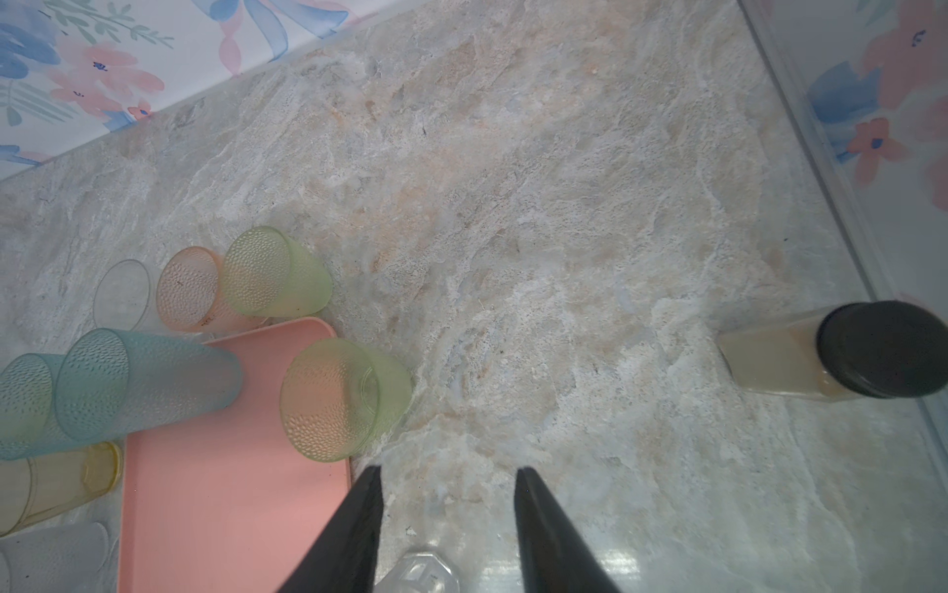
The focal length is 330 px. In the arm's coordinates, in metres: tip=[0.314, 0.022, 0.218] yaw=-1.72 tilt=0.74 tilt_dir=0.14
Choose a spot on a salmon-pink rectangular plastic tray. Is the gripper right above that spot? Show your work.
Salmon-pink rectangular plastic tray: pixel (228, 505)
Spot straight below the gripper: (504, 415)
Offset right in the picture ≈ -0.278 m
Offset up in the picture ≈ -0.086 m
Picture right, in the arm's axes = (cos(yaw), sin(yaw)) = (cos(-1.72), sin(-1.72)) = (-0.149, -0.989)
Picture up, in the arm's axes = (-sin(yaw), cos(yaw)) = (0.989, -0.149)
Move = offset right × picture right + offset up × picture up = -0.278 × (-0.149, -0.989) + (-0.086) × (0.989, -0.149) = (-0.044, 0.288) m
New position = tip + move = (0.314, 0.022) + (-0.044, 0.288) = (0.270, 0.310) m
Length of the move = √((-0.044)² + 0.288²) = 0.291 m
Lined up (within 0.02 m)? 0.291 ≥ 0.02, so no
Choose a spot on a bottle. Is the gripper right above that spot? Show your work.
Bottle: pixel (801, 369)
Spot straight below the gripper: (504, 415)
Offset right in the picture ≈ 0.169 m
Offset up in the picture ≈ 0.032 m
Picture right, in the arm's axes = (cos(yaw), sin(yaw)) = (cos(-1.72), sin(-1.72)) = (-0.149, -0.989)
Picture up, in the arm's axes = (-sin(yaw), cos(yaw)) = (0.989, -0.149)
Move = offset right × picture right + offset up × picture up = 0.169 × (-0.149, -0.989) + 0.032 × (0.989, -0.149) = (0.006, -0.172) m
New position = tip + move = (0.314, 0.022) + (0.006, -0.172) = (0.320, -0.150) m
Length of the move = √(0.006² + (-0.172)²) = 0.172 m
Lined up (within 0.02 m)? 0.172 ≥ 0.02, so no
